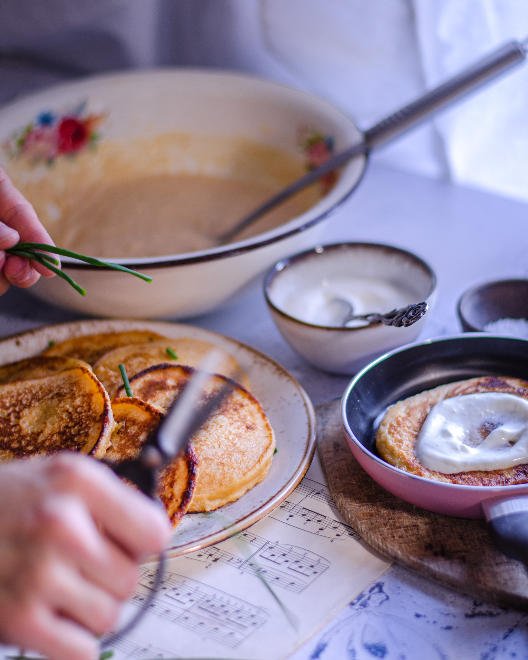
**Hey, how wide's the small white bowl of sour cream @ 354,285? A rough figure will do.**
About 121 mm.

**Distance of the ornate silver spoon @ 387,318 relative to the small white bowl of sour cream @ 354,285? A rough figure will do.**
About 86 mm.

